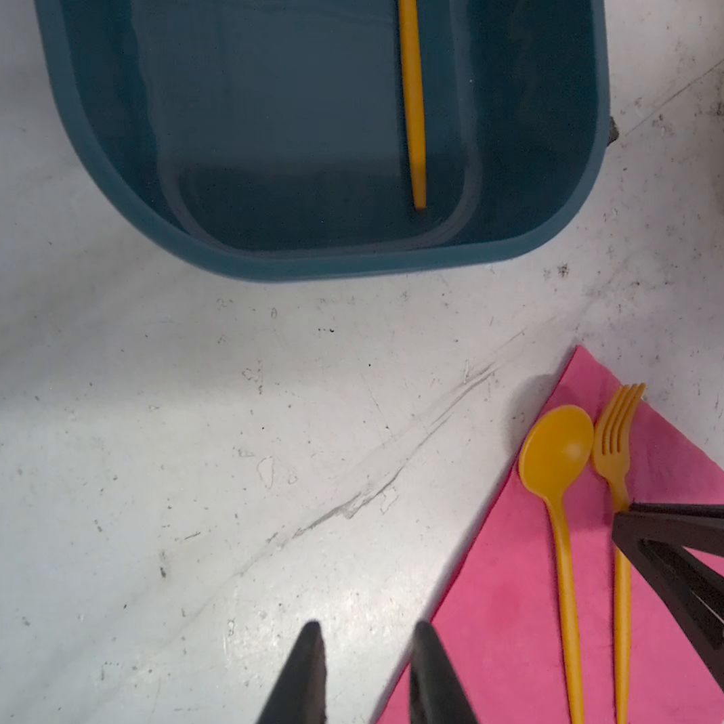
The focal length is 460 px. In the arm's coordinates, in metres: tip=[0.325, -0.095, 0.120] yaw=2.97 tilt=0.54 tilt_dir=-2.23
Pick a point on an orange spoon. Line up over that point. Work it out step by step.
Orange spoon: pixel (558, 454)
Spot straight below the gripper: (300, 520)
Error right in the image ≈ 0.121 m
Error up in the image ≈ 0.023 m
Image right, in the arm's axes = (cos(yaw), sin(yaw)) = (cos(2.97), sin(2.97)) = (-0.985, 0.171)
Image up, in the arm's axes = (-sin(yaw), cos(yaw)) = (-0.171, -0.985)
Move = error right × image right + error up × image up = 0.121 × (-0.985, 0.171) + 0.023 × (-0.171, -0.985) = (-0.123, -0.002) m
Target = tip + move = (0.325, -0.095) + (-0.123, -0.002) = (0.202, -0.097) m
Length of the move = √((-0.123)² + (-0.002)²) = 0.123 m
Lined up before the move (within 0.02 m)? 0.123 ≥ 0.02, so no
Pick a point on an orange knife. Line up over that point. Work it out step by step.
Orange knife: pixel (412, 95)
Spot straight below the gripper: (300, 520)
Error right in the image ≈ 0.046 m
Error up in the image ≈ 0.169 m
Image right, in the arm's axes = (cos(yaw), sin(yaw)) = (cos(2.97), sin(2.97)) = (-0.985, 0.171)
Image up, in the arm's axes = (-sin(yaw), cos(yaw)) = (-0.171, -0.985)
Move = error right × image right + error up × image up = 0.046 × (-0.985, 0.171) + 0.169 × (-0.171, -0.985) = (-0.074, -0.159) m
Target = tip + move = (0.325, -0.095) + (-0.074, -0.159) = (0.251, -0.254) m
Length of the move = √((-0.074)² + (-0.159)²) = 0.175 m
Lined up before the move (within 0.02 m)? 0.175 ≥ 0.02, so no
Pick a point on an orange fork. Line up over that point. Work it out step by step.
Orange fork: pixel (615, 448)
Spot straight below the gripper: (300, 520)
Error right in the image ≈ 0.161 m
Error up in the image ≈ 0.024 m
Image right, in the arm's axes = (cos(yaw), sin(yaw)) = (cos(2.97), sin(2.97)) = (-0.985, 0.171)
Image up, in the arm's axes = (-sin(yaw), cos(yaw)) = (-0.171, -0.985)
Move = error right × image right + error up × image up = 0.161 × (-0.985, 0.171) + 0.024 × (-0.171, -0.985) = (-0.163, 0.004) m
Target = tip + move = (0.325, -0.095) + (-0.163, 0.004) = (0.162, -0.091) m
Length of the move = √((-0.163)² + 0.004²) = 0.163 m
Lined up before the move (within 0.02 m)? 0.163 ≥ 0.02, so no
